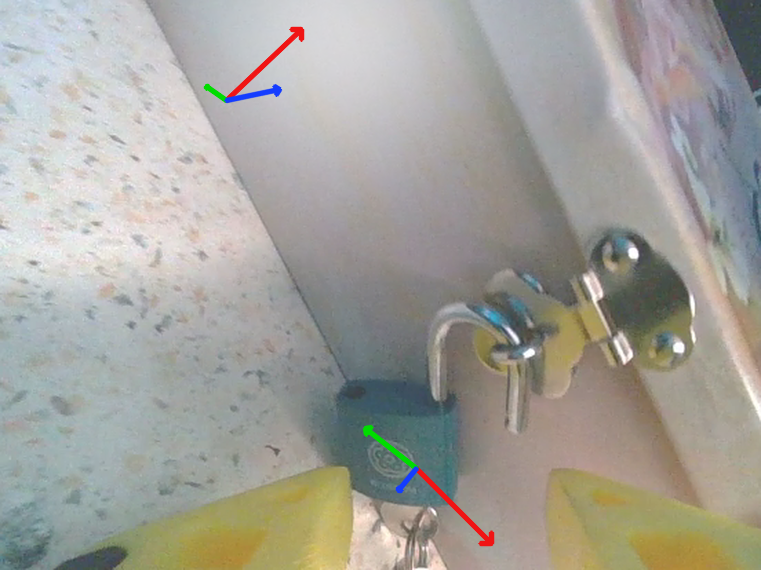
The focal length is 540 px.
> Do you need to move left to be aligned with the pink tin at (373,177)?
yes
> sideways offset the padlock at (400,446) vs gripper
left 10 mm
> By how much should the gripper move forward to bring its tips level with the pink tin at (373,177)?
about 38 mm
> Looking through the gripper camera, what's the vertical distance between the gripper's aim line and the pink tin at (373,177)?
up 46 mm
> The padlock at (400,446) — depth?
about 107 mm
